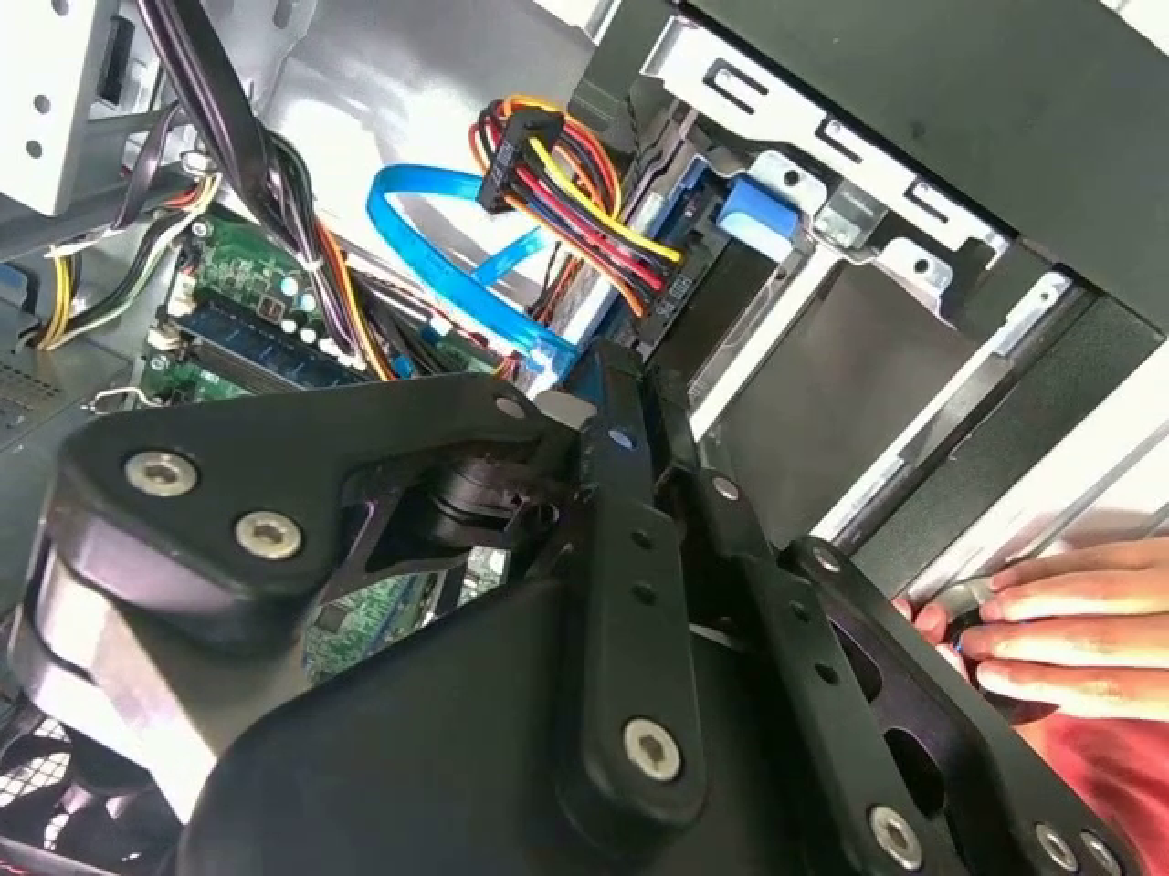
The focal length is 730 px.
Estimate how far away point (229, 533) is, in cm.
6.7
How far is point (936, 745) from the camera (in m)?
0.093
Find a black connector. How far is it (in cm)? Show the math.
Pixel: (530, 123)
Opposite edges: (499, 212), (542, 109)
Size in pixels = sqrt((542 - 499)^2 + (212 - 109)^2) = 112 px
Actual size: about 2.5 cm
Distance = focal length * actual size / size in pixels = 730 * 2.5 / 112 = 16.3 cm
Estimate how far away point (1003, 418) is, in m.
0.159
